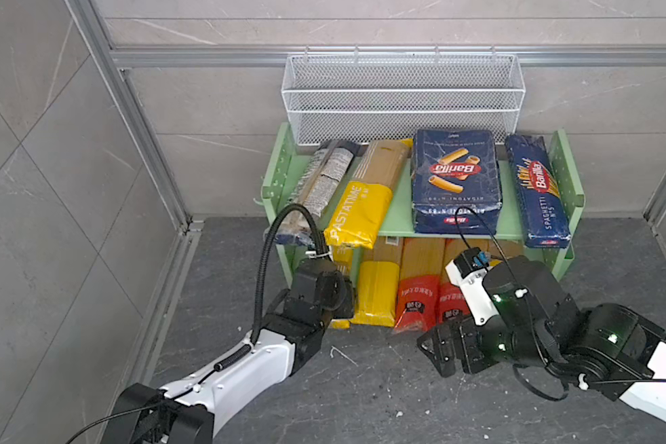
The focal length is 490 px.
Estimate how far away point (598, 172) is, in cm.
117.1
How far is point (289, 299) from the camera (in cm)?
69.9
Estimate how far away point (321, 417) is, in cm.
90.9
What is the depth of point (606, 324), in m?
0.481
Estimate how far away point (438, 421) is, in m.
0.902
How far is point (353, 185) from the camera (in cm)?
85.8
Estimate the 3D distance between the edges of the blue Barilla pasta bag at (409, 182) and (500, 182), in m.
0.147
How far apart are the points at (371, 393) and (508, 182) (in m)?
0.470
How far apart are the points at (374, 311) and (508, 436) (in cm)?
33.1
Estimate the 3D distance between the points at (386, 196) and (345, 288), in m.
0.174
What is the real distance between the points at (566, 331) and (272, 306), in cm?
40.5
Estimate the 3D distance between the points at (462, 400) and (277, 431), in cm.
34.7
